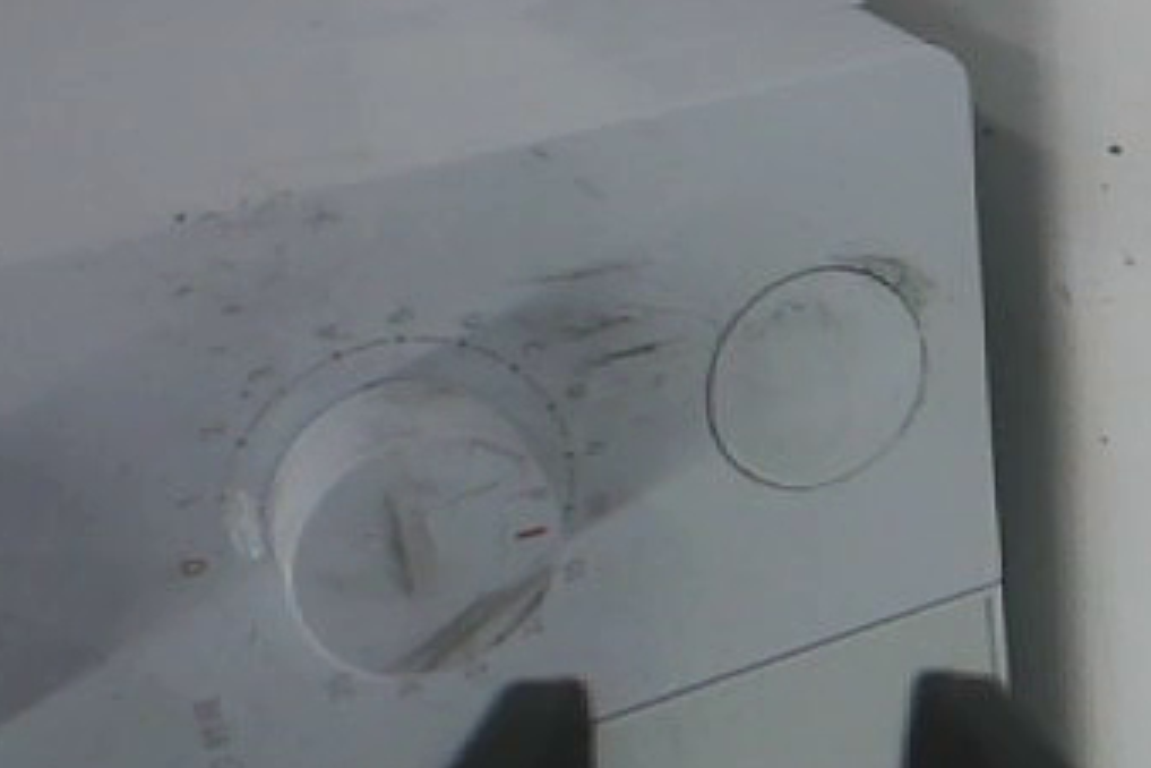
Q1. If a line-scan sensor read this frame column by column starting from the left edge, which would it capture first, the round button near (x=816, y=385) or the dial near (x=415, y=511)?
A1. the dial

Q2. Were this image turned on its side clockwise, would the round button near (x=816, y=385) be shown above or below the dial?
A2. below

